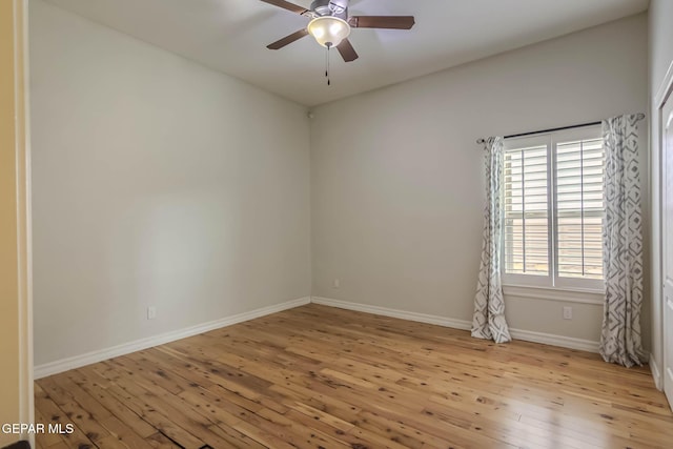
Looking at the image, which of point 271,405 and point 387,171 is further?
point 387,171

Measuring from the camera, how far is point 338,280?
5473mm

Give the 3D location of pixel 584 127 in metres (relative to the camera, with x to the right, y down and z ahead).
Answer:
(2.45, -0.96, 3.50)

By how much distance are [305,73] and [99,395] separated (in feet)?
12.9

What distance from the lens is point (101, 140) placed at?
11.0 feet

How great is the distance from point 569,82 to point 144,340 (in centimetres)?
511

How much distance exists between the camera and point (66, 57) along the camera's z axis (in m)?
3.16

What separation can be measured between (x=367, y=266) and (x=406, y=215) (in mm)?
971

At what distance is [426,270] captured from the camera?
4570mm

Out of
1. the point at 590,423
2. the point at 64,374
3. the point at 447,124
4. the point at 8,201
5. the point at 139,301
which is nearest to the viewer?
the point at 8,201

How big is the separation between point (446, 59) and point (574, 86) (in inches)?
53.8

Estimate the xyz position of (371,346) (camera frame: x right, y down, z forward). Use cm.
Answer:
(37, 128, 371)

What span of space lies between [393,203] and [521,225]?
162 centimetres

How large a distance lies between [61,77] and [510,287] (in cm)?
486

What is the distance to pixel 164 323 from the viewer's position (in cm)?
387

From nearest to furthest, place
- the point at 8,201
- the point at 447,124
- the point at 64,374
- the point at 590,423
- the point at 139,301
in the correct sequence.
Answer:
the point at 8,201, the point at 590,423, the point at 64,374, the point at 139,301, the point at 447,124

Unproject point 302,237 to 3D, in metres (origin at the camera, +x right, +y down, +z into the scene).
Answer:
(-0.55, 0.20, 5.68)

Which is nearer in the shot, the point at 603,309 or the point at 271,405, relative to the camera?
the point at 271,405

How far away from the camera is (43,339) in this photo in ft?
9.89

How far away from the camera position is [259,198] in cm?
496

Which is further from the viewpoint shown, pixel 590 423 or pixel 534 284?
pixel 534 284

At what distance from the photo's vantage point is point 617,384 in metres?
2.78

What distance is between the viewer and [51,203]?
3.06 metres
